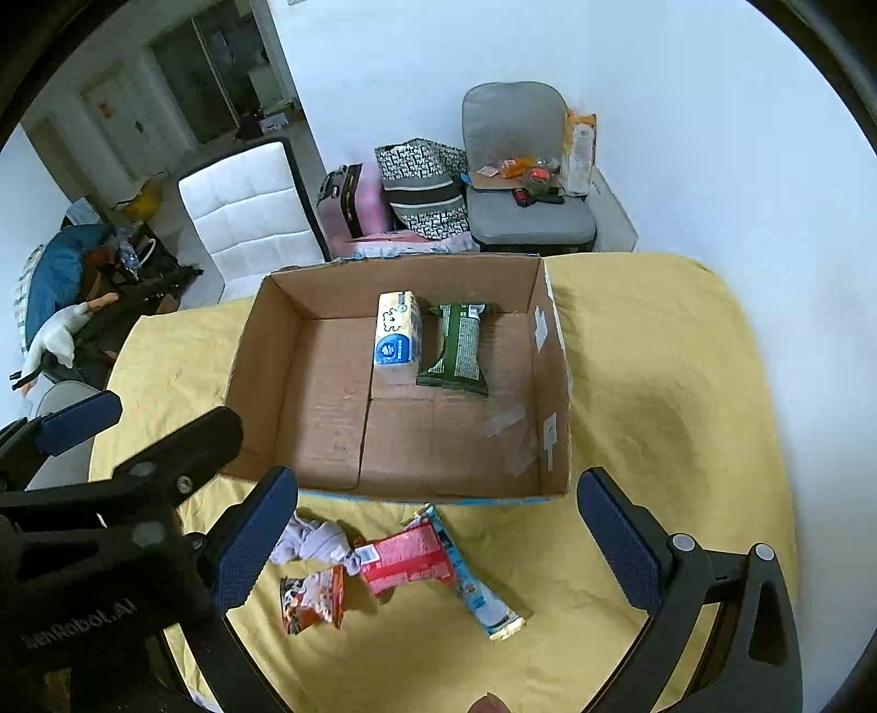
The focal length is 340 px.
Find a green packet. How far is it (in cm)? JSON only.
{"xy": [458, 351], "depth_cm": 36.1}
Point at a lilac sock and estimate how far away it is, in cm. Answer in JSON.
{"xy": [315, 541], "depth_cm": 31.0}
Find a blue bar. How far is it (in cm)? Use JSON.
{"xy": [477, 587], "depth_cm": 29.1}
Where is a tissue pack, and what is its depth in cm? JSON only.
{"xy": [398, 343], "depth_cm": 35.8}
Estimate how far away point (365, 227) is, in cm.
108.2
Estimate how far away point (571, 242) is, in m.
0.922
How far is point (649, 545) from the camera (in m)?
0.063
